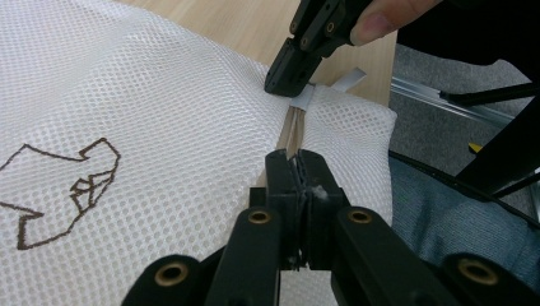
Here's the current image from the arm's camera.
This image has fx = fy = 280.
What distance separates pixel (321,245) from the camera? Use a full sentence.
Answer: The camera sees pixel (321,245) at a depth of 80 mm.
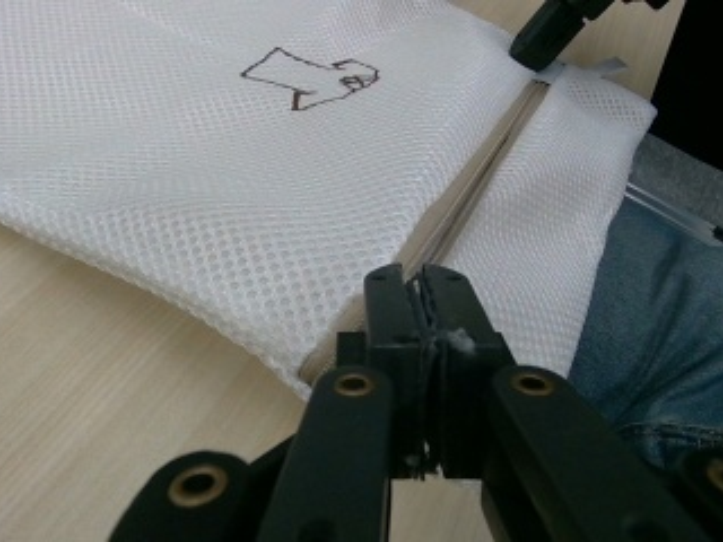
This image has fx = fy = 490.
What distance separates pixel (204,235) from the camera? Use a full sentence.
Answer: The camera sees pixel (204,235) at a depth of 179 mm.
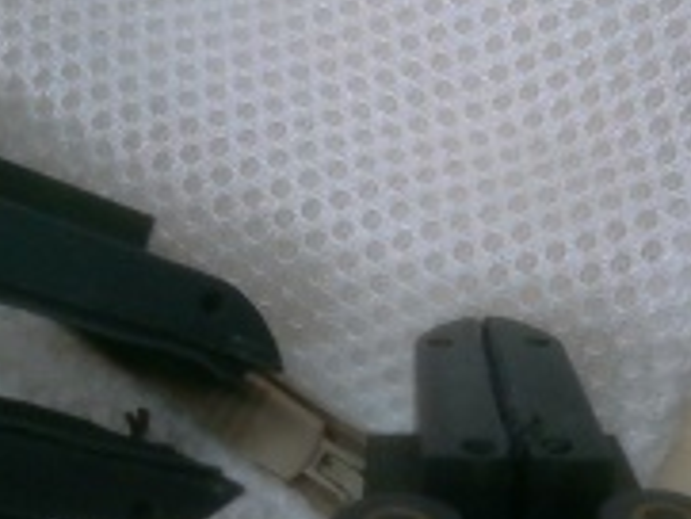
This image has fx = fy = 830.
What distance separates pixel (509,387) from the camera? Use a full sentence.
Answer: The camera sees pixel (509,387) at a depth of 76 mm.
